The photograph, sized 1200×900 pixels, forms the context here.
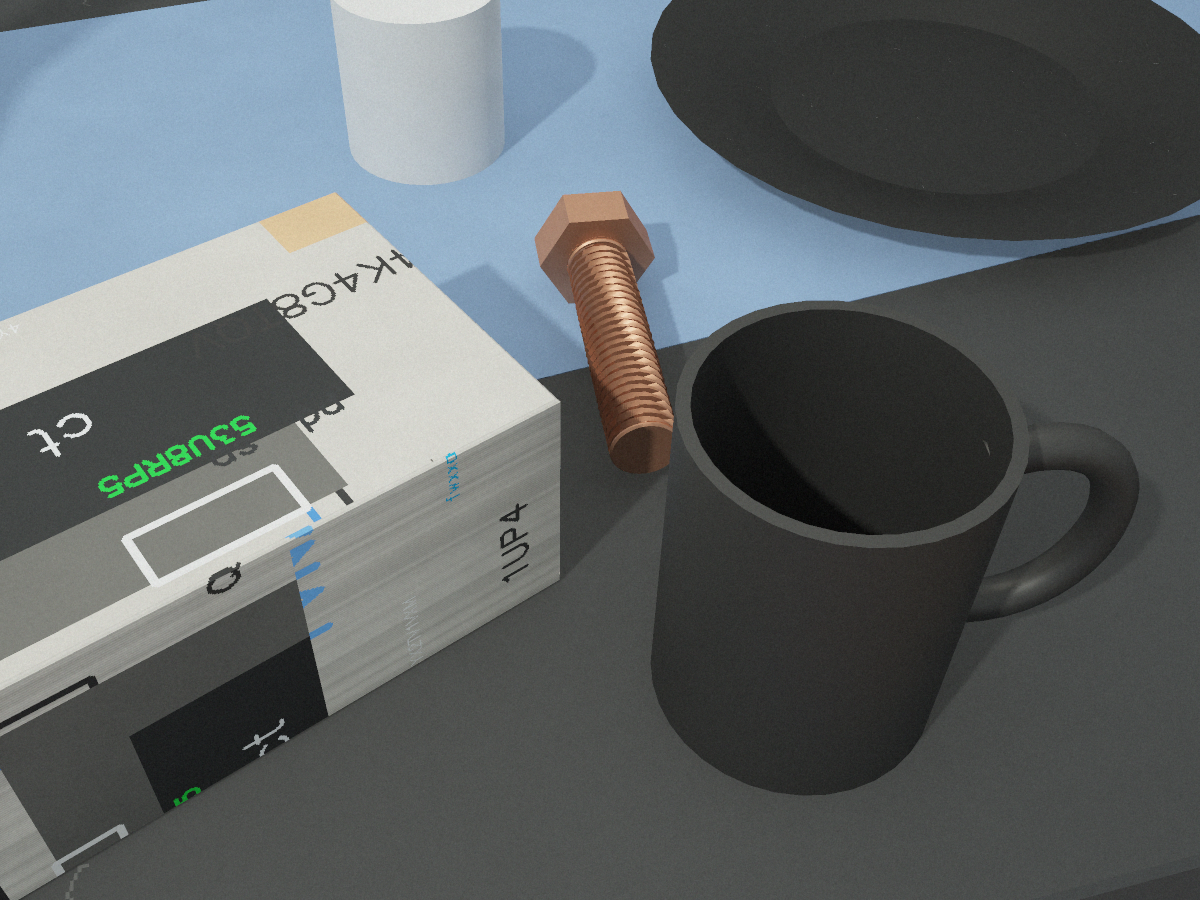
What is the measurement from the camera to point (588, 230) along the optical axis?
1.262 feet

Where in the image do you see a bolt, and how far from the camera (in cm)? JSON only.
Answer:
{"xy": [612, 320], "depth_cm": 36.0}

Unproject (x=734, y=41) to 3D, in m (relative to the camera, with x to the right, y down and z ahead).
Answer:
(0.053, -0.161, 0.502)

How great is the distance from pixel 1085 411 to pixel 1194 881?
0.141 m

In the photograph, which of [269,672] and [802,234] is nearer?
[269,672]

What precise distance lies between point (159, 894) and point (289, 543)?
8.2 centimetres

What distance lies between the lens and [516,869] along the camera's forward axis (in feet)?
0.897

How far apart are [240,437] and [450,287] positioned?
150 mm

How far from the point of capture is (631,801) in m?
0.285

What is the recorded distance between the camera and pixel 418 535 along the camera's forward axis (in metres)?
0.277

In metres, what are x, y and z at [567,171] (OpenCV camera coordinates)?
(-0.012, -0.099, 0.455)

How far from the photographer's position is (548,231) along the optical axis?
393 millimetres

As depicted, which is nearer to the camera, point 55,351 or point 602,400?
point 55,351

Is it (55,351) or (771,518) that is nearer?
(771,518)

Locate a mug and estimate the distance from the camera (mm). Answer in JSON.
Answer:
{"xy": [830, 613], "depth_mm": 239}

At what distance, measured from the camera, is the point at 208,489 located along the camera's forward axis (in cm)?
25.9

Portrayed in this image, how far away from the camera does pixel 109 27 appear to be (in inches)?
20.39

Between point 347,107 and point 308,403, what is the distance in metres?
0.199

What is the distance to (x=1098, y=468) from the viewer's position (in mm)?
264
